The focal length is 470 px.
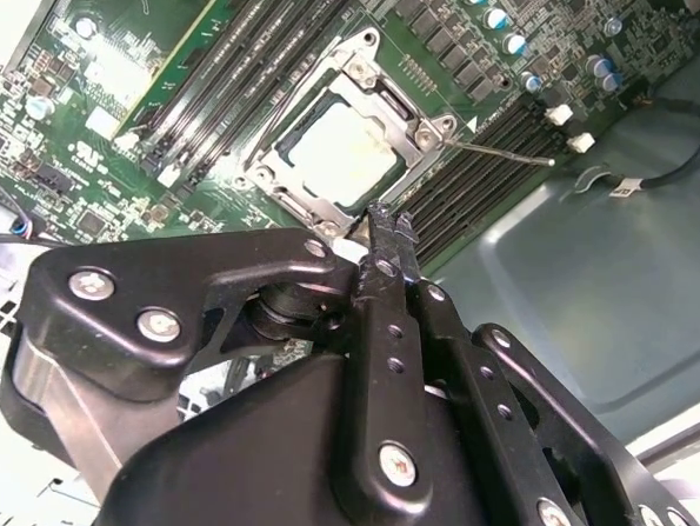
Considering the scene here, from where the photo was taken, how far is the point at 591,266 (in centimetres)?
20.3

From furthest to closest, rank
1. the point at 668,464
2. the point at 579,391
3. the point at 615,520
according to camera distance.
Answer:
the point at 579,391, the point at 668,464, the point at 615,520

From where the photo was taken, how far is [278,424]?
0.223 ft

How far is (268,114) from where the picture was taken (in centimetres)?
22.4

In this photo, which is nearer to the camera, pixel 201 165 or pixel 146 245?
pixel 146 245

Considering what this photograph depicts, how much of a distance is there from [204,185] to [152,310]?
184mm

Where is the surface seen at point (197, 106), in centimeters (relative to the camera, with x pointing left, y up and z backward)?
(7.2, 7.3, -21.8)

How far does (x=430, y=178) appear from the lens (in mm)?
247

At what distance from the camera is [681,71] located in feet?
0.74

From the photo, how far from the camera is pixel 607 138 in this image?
0.778ft

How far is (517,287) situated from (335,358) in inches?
6.45

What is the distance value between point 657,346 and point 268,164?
181mm

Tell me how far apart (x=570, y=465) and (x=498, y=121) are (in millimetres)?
180

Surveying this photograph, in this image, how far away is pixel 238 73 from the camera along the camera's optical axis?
0.21m

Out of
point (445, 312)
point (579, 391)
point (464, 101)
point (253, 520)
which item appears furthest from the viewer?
point (464, 101)

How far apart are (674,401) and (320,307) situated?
0.11 metres

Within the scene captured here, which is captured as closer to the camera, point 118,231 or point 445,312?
point 445,312

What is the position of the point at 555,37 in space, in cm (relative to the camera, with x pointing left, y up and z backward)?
(-9.5, 10.4, -21.4)

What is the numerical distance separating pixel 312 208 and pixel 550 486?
0.19 m

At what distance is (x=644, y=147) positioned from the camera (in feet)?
0.71

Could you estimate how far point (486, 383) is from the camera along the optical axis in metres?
0.09

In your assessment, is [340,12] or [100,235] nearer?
[340,12]

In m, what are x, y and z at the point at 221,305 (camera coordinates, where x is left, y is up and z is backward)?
(0.025, -0.008, -0.090)
